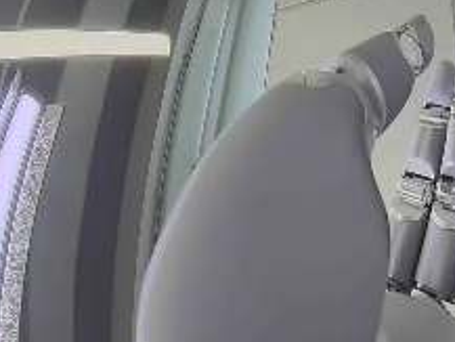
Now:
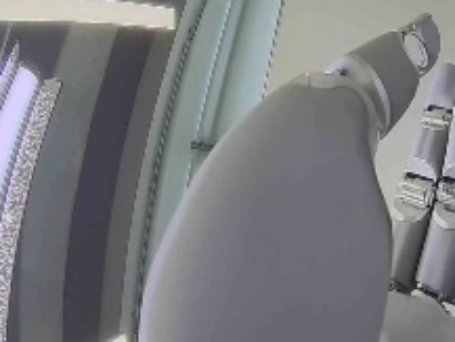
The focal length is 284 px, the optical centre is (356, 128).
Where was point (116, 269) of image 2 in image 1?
[125, 299]
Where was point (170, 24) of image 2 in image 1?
[166, 50]
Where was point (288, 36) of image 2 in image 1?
[282, 51]
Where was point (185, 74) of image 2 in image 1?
[183, 100]
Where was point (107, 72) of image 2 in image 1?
[106, 104]
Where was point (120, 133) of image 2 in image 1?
[121, 163]
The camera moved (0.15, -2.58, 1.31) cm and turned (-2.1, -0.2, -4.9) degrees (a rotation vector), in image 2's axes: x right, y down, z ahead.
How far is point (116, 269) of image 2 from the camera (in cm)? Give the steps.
In image 1: (125, 299)
Lens distortion: too large to triangulate
Estimated depth ≈ 130.2 cm
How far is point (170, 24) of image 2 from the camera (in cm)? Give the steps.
In image 1: (166, 50)
Lens distortion: too large to triangulate
Estimated depth ≈ 133.7 cm
